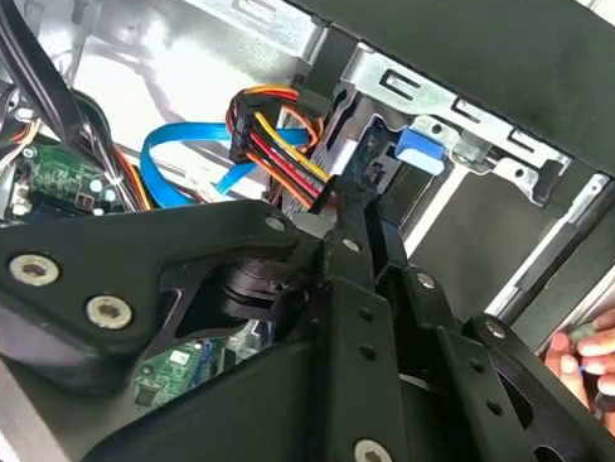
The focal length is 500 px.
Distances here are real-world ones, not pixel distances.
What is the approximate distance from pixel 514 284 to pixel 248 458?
15.3 cm

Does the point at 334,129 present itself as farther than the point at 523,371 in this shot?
Yes

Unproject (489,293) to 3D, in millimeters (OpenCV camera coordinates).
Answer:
(73, 25, 198)

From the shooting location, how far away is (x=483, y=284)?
231mm

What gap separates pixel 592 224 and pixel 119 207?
0.271 metres

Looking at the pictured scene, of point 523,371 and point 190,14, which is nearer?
point 523,371

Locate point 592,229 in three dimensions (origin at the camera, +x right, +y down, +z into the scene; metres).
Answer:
(0.100, -0.001, 0.171)

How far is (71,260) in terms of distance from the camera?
0.075 metres

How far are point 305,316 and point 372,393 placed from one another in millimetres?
27

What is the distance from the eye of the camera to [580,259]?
0.176 meters

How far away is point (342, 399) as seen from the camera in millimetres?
68

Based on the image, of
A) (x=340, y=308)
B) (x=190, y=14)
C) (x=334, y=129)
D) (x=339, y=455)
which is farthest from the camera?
(x=190, y=14)

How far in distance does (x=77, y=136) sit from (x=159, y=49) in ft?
0.303

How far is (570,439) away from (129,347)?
82 millimetres

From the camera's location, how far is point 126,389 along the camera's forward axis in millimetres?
72

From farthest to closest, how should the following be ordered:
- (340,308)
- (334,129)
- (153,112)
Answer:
1. (153,112)
2. (334,129)
3. (340,308)

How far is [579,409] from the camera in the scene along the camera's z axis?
9.8cm

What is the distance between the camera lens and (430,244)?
0.999 ft

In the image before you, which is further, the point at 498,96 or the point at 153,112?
the point at 153,112

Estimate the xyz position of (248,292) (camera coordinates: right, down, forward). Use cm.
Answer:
(-1.3, 1.3, 11.0)

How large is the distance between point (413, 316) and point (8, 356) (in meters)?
0.076

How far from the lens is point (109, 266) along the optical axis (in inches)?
3.04

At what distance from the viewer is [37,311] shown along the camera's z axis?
0.065 meters
